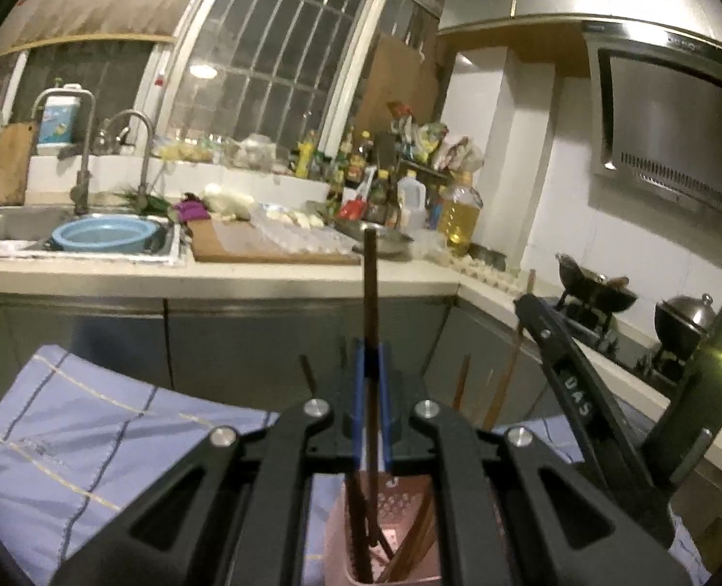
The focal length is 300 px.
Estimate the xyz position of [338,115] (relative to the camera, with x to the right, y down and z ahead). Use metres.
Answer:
(-0.094, -0.702, 1.035)

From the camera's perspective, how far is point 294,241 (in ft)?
2.147

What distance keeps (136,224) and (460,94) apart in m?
1.364

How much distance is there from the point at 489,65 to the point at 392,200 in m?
0.818

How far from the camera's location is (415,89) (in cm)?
115.5

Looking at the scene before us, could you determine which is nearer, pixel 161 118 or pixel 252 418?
pixel 252 418

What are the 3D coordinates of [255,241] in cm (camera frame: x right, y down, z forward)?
(-23.4, -11.1, 62.7)

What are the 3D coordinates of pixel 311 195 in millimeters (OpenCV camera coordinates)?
(-182, -352, 1042)

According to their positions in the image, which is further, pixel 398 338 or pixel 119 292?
pixel 398 338

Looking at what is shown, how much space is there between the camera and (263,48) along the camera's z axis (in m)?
0.868

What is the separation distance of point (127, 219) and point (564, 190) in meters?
1.515

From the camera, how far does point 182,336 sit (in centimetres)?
46.8

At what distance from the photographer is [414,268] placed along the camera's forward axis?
2.776ft

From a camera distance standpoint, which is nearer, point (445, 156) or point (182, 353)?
point (182, 353)

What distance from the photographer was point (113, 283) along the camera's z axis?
0.357 meters

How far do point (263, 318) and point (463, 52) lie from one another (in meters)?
1.480

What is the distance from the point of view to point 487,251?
3.572ft

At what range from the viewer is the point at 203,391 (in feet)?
1.741

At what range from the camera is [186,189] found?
781 millimetres

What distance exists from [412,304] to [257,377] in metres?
0.424

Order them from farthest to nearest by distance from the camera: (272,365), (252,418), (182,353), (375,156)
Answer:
1. (375,156)
2. (272,365)
3. (182,353)
4. (252,418)

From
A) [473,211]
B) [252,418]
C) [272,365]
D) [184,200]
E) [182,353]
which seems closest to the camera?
[252,418]

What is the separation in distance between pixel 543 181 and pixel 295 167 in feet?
3.378
